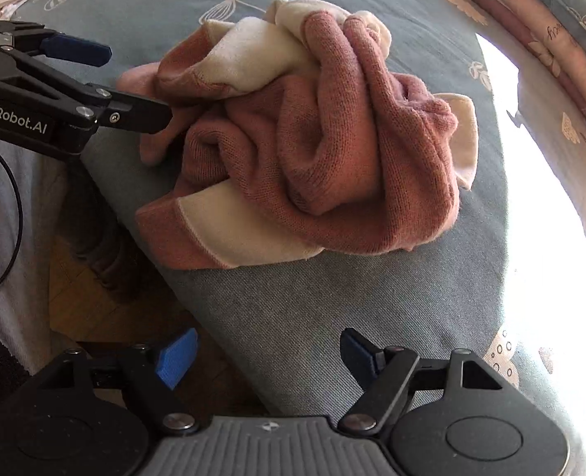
distance from camera to the sweater at (x=321, y=143)? Use mm. A rough figure will do. Write numbers in words.
one hundred thirty-one millimetres
Please tell me the depth of the wooden floor at (x=87, y=291) as seen from the camera. Use mm. A rough figure will do. Write numbers in words.
six hundred ninety-nine millimetres
Is the point at (x=69, y=169) located more distant from the camera compared to the point at (x=515, y=403)?
yes
Tell me the distance from the viewpoint to the point at (x=147, y=190). Use mm. A rough figure will do. Write numbers in words.
two hundred fifteen millimetres
the depth at the point at (x=185, y=173)? Use mm. A rough figure will do. Write numbers in words.
one hundred eighty-five millimetres
the depth at the point at (x=484, y=345)? Use mm. A rough figure will do. Write numbers in words.
two hundred twenty-seven millimetres
Estimate the distance from the camera to the point at (x=14, y=290). Use mm. A rough figure will do. Write numbers in words.
one hundred ninety-one millimetres
If you stretched a string from the point at (x=69, y=169) straight to the wooden floor at (x=87, y=291), how long would it be? Use mm. A rough figure will do. Write numbers in words.
five hundred seventy-eight millimetres
